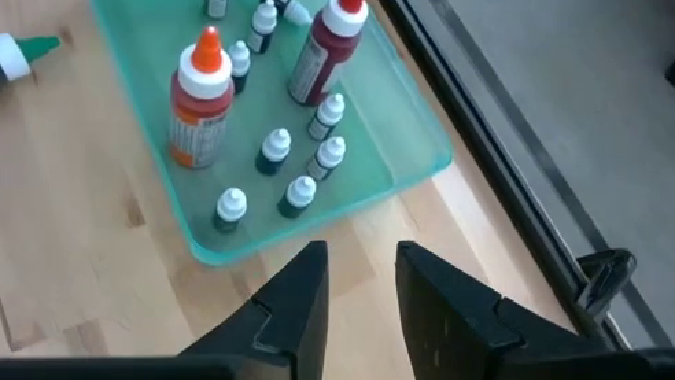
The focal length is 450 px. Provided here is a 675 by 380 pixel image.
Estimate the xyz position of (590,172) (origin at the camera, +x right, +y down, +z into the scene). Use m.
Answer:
(0.992, -0.070, 1.761)

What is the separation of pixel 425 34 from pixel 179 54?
22.3 centimetres

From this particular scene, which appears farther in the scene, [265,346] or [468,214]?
[468,214]

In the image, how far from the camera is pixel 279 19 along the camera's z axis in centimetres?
38.9

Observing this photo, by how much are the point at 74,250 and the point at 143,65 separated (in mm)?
145

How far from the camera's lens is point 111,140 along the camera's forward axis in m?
0.299

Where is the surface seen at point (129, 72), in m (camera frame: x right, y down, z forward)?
(-0.152, -0.086, 0.323)

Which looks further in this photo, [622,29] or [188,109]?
[622,29]

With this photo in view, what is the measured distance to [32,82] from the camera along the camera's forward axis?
0.296 metres

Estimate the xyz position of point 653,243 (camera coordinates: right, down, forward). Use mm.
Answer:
(1210, 205, 1716)

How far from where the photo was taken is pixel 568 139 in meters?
1.792

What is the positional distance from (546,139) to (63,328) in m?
1.808

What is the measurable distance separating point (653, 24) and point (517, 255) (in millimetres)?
2686

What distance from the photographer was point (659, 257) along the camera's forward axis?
170.0cm

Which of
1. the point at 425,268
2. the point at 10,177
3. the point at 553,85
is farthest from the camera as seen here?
the point at 553,85

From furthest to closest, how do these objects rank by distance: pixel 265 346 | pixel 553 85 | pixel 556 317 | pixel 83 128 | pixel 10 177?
pixel 553 85 → pixel 556 317 → pixel 83 128 → pixel 10 177 → pixel 265 346

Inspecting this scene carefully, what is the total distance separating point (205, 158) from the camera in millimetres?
300

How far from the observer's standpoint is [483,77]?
1.769 metres

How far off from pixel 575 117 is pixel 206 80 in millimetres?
1958

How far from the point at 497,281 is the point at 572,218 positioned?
4.802 ft

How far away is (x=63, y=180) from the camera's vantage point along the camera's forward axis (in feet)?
0.913

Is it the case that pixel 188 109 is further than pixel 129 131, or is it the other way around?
pixel 129 131

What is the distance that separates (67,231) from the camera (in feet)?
0.878
